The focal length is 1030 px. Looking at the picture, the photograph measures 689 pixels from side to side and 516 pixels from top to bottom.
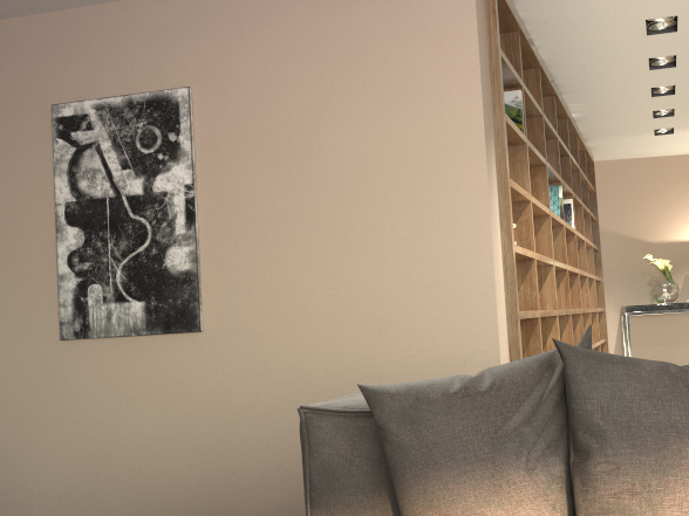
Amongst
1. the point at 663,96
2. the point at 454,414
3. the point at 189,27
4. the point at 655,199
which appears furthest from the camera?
the point at 655,199

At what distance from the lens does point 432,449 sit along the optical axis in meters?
1.92

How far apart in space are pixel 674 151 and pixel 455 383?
31.9ft

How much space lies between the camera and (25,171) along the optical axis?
521cm

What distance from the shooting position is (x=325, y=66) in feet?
15.5

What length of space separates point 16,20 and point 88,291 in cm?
145

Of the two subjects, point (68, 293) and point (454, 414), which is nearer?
point (454, 414)

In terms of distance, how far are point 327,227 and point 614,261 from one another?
728 cm

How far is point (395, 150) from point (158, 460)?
1.84m

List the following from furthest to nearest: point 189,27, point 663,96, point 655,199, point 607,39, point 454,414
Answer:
point 655,199 > point 663,96 > point 607,39 > point 189,27 > point 454,414

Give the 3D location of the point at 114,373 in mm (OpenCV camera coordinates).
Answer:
(-1104, 556, 5005)

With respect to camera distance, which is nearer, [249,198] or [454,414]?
[454,414]

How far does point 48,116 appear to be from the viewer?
5.19 m

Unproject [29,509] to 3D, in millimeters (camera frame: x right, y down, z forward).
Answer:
(-1536, 1230, 5119)

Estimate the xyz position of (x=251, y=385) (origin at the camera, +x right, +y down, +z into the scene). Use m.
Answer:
(-0.43, 0.59, 4.78)

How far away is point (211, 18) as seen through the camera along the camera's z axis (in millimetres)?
4931

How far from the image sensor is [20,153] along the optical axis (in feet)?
17.1

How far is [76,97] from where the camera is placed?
16.9ft

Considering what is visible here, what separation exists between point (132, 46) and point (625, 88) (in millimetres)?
4113

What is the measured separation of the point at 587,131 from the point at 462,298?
545 centimetres

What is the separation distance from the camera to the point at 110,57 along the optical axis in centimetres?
509

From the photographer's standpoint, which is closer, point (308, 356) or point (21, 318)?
point (308, 356)

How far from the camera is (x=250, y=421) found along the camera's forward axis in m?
4.78
